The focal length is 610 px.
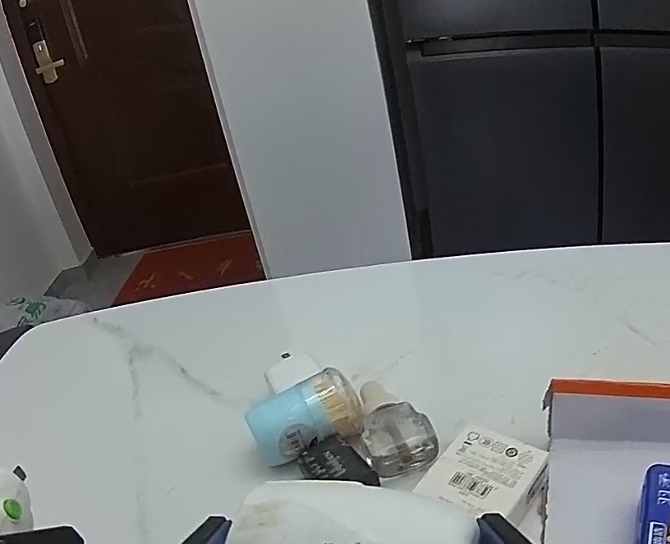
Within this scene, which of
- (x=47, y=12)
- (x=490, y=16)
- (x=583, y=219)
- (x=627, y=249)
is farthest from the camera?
(x=47, y=12)

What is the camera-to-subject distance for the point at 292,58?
3.964ft

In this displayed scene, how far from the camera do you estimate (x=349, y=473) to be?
14.00 inches

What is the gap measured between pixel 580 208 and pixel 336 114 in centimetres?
58.2

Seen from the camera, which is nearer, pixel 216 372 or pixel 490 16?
pixel 216 372

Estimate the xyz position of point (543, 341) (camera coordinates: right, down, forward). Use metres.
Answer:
(0.163, 0.051, 0.460)

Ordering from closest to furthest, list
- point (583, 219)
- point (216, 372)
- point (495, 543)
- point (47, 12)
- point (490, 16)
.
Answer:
1. point (495, 543)
2. point (216, 372)
3. point (490, 16)
4. point (583, 219)
5. point (47, 12)

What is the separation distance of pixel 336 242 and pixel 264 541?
1307 mm

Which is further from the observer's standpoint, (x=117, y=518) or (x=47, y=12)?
(x=47, y=12)

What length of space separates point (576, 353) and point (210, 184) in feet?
6.767

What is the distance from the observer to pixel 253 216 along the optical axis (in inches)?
55.45

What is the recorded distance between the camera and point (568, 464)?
34.8 centimetres

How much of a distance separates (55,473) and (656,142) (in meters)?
1.300

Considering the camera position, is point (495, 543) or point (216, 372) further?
point (216, 372)

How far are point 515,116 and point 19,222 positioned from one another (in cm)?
187.1

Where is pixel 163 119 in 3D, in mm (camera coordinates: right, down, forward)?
(-640, -594, 2226)

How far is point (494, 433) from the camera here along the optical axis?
0.352m

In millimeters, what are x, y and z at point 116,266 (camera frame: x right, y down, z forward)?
(-911, -47, 2469)

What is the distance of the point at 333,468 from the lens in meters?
0.362

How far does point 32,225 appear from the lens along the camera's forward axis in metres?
2.290

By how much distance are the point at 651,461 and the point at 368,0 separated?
1.047m

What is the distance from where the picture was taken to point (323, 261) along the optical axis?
144.1 cm

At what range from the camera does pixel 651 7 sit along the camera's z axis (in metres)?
1.080
